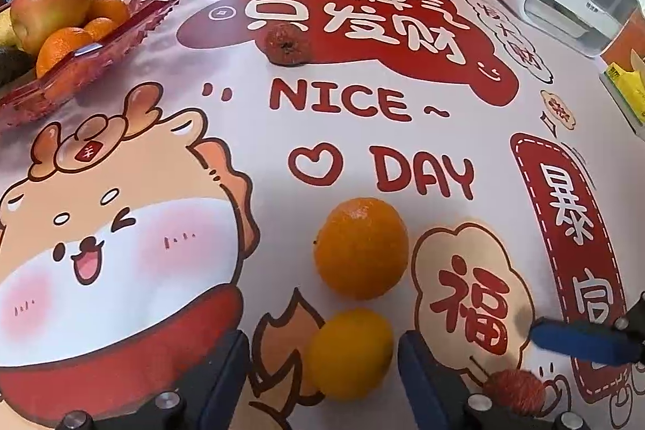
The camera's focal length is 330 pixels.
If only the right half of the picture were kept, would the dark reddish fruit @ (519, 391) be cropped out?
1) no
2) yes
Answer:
1
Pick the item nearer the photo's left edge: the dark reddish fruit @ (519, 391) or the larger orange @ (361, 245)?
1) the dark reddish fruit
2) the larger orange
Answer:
2
